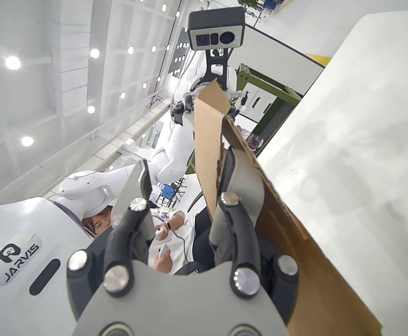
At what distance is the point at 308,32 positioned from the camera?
6.138 feet

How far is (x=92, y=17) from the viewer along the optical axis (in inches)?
131.38

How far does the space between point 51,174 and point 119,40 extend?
394.1 centimetres

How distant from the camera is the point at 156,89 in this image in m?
6.218

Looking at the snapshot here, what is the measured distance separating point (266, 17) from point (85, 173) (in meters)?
5.419

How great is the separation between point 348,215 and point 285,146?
0.255m

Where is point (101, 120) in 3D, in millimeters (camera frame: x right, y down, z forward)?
(-3091, -1464, 4862)

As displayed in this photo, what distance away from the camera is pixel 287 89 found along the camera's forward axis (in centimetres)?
81.2

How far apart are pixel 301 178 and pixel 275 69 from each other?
3.976 ft

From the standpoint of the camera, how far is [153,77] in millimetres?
5873

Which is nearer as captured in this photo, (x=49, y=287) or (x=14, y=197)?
(x=49, y=287)

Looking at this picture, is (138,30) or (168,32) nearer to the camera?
(138,30)

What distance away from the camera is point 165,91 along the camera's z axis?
244.19 inches

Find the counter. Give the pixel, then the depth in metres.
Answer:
[360,122], 0.279 metres

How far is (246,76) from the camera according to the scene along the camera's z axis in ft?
2.363

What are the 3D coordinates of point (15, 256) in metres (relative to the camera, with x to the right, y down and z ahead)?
(-0.334, 0.161, 0.262)

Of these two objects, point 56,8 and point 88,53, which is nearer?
point 56,8

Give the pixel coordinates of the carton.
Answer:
[280,229]

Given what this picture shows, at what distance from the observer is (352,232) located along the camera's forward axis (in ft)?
0.768
